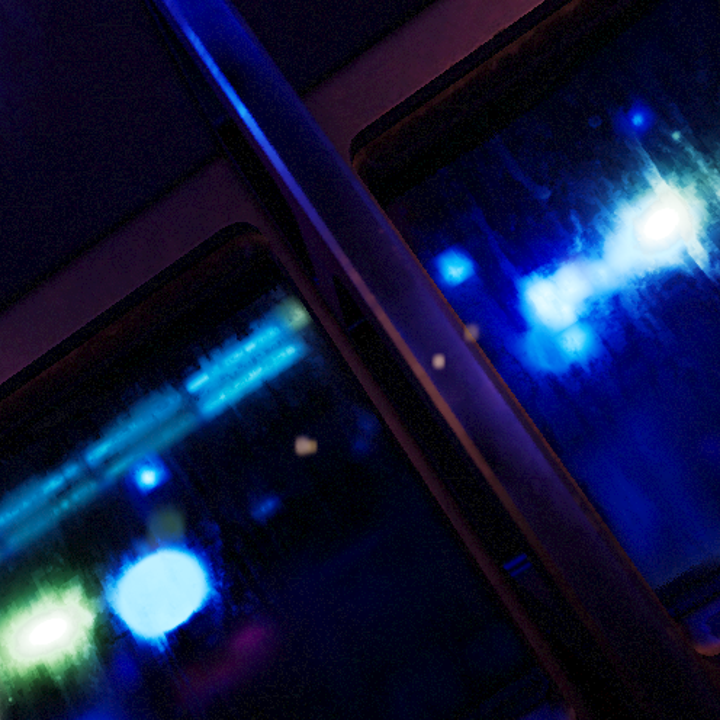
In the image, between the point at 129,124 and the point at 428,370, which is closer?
the point at 428,370

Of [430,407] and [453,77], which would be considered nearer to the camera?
[430,407]

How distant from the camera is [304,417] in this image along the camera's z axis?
104cm

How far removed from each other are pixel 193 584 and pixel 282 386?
0.48 meters

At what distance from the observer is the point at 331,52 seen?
938 mm

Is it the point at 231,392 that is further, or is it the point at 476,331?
the point at 231,392

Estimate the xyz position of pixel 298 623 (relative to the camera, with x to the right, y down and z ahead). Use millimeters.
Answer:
(-133, 569, 962)

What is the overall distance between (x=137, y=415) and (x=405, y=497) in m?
0.66

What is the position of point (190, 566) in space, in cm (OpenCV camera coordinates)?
(-38, 47, 102)

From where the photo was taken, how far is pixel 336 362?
1.05m

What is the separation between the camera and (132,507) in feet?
3.51

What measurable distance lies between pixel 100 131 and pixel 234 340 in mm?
451

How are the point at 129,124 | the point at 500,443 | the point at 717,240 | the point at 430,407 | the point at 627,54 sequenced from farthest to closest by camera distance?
the point at 627,54 → the point at 717,240 → the point at 129,124 → the point at 430,407 → the point at 500,443

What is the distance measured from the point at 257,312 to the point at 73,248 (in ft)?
1.23

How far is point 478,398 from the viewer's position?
43cm

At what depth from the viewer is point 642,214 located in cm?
99

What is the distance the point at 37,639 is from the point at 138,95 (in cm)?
117

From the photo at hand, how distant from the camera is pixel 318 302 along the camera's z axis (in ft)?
2.93

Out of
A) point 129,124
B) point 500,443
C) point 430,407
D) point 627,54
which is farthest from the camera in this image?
point 627,54

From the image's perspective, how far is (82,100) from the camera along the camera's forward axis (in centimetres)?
81

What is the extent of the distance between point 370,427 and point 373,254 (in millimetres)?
597

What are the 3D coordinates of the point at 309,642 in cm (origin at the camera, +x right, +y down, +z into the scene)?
(-11, 60, 95)

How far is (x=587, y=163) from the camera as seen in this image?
103 centimetres
